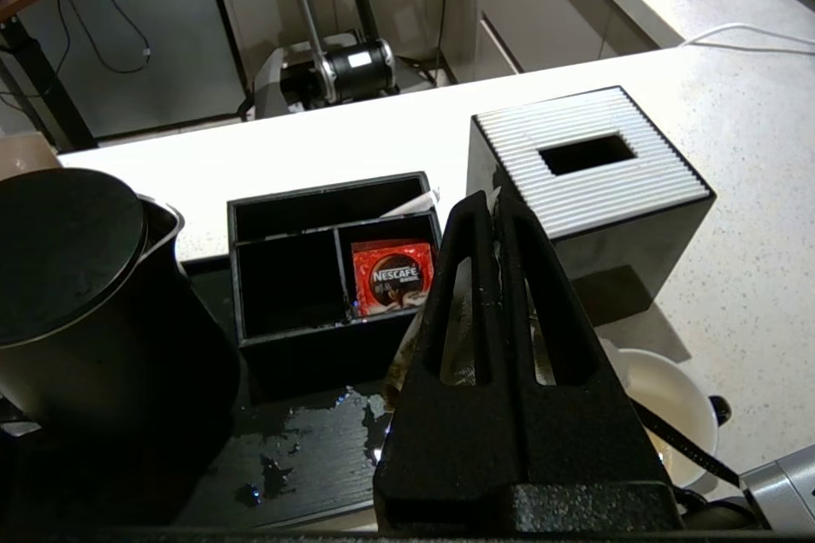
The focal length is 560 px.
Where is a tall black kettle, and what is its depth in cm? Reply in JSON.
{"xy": [42, 283], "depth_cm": 27.9}
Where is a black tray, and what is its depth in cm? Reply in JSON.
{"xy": [285, 475], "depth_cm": 40.1}
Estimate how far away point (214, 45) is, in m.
1.507
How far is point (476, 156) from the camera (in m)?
0.440
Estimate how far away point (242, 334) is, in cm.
40.7
